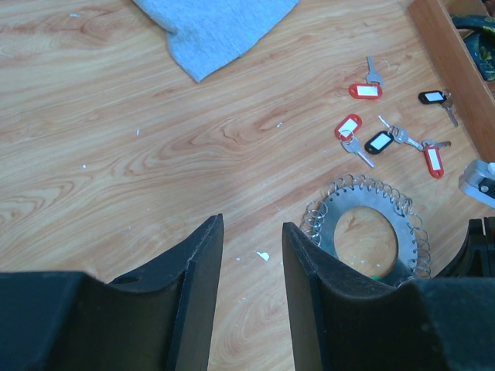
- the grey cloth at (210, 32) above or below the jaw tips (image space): Above
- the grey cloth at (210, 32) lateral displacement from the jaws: Left: 2 inches
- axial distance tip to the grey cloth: 11 inches
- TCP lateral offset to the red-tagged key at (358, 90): Right: 6 inches
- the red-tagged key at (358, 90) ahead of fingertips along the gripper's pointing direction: 11 inches
